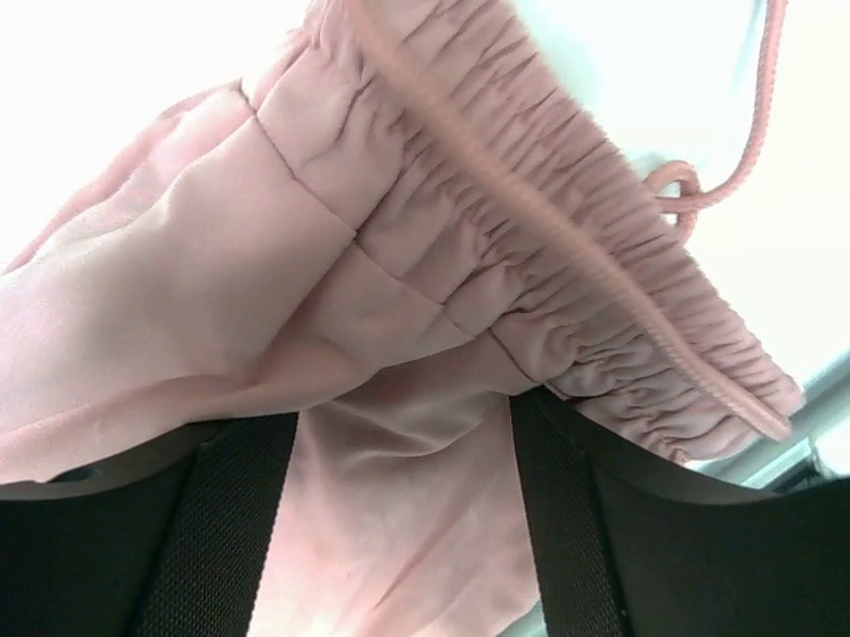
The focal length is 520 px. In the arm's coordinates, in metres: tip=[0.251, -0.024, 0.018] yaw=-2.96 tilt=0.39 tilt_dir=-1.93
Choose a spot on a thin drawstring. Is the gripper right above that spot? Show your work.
Thin drawstring: at (692, 202)
Going straight down, the gripper lands at: (403, 384)
Offset right in the picture ≈ 0.083 m
Offset up in the picture ≈ 0.047 m
Picture right, in the arm's axes = (cos(yaw), sin(yaw)) = (cos(-2.96), sin(-2.96)) = (-0.984, -0.181)
Picture up, in the arm's axes = (-sin(yaw), cos(yaw)) = (0.181, -0.984)
Move = offset right · picture right + offset up · picture up = 0.083 · (-0.984, -0.181) + 0.047 · (0.181, -0.984) = (-0.073, -0.061) m
New position = tip + move = (0.251, -0.024) + (-0.073, -0.061) = (0.178, -0.085) m
Length of the move = √((-0.073)² + (-0.061)²) = 0.095 m
Lined up (within 0.02 m)? 0.095 ≥ 0.02, so no
